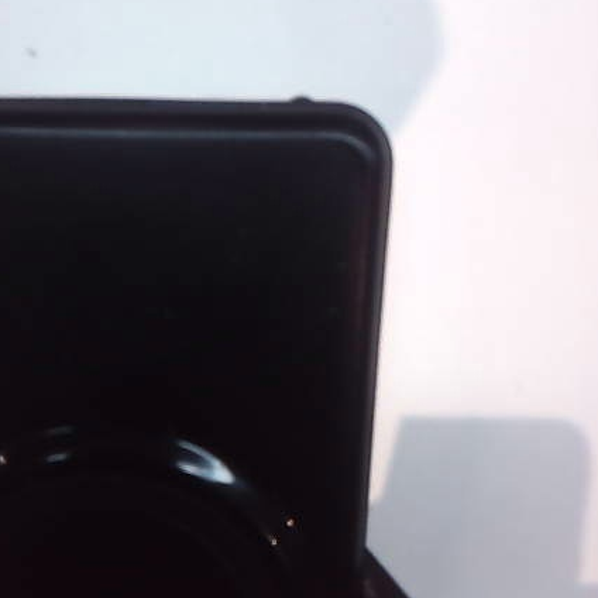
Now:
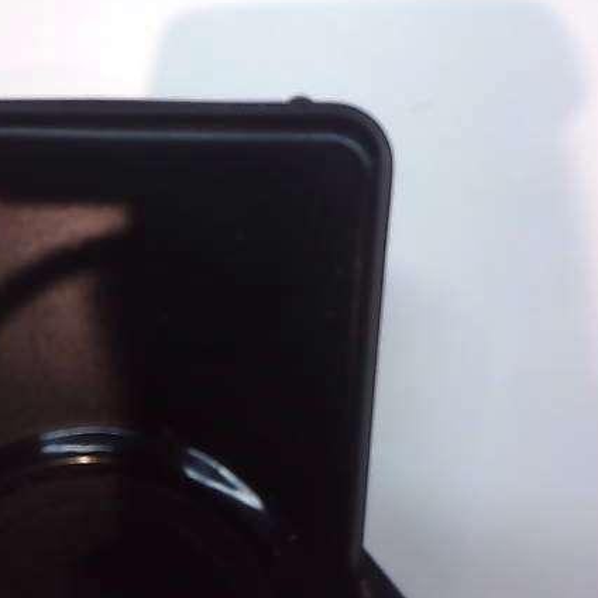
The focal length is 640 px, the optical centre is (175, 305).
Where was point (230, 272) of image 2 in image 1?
moved
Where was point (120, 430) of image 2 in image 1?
moved
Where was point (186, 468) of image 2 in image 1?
moved
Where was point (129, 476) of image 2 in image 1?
moved
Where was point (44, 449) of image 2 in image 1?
moved
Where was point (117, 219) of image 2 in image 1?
moved
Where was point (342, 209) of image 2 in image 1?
on the gripper
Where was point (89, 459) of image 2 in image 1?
moved
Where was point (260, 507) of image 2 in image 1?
moved
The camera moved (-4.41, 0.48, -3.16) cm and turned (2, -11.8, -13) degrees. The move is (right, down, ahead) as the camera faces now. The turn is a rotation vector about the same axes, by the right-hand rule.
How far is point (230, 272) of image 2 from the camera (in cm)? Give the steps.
Match in image 1: it moved, so can't triangulate
Depth by eye ≈ 7.4 cm
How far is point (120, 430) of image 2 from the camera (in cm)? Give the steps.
Match in image 1: it moved, so can't triangulate
Depth by eye ≈ 7.7 cm
